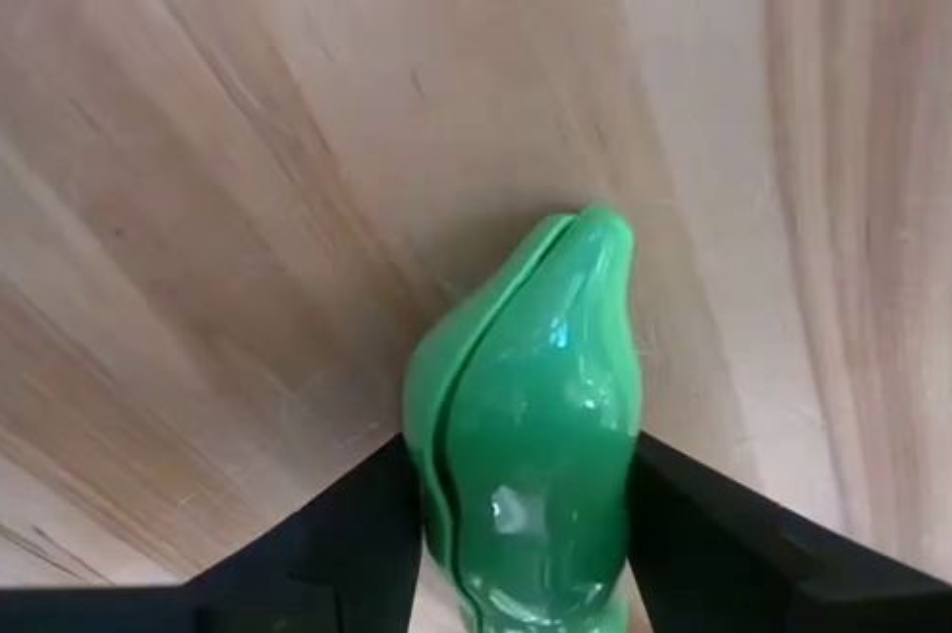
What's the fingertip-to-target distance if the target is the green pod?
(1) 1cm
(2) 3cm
(2)

